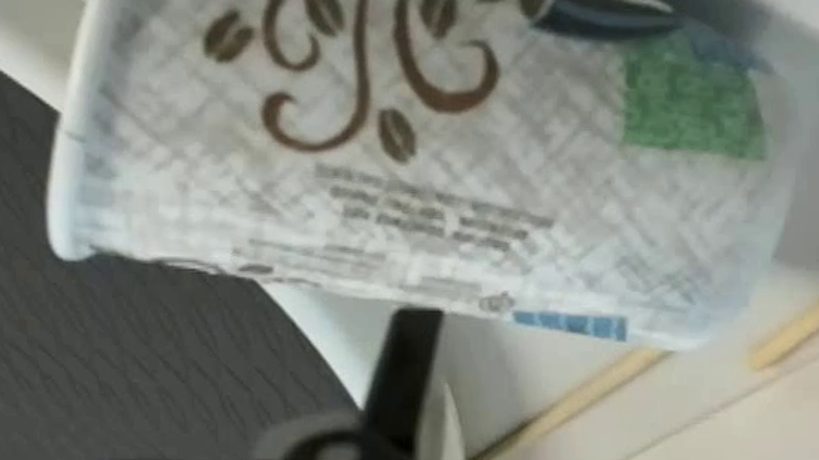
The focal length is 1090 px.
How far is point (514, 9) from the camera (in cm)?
17.3
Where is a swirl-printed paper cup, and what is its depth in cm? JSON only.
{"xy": [393, 115], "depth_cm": 16.5}
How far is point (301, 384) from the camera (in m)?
0.310
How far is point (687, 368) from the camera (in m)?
0.299
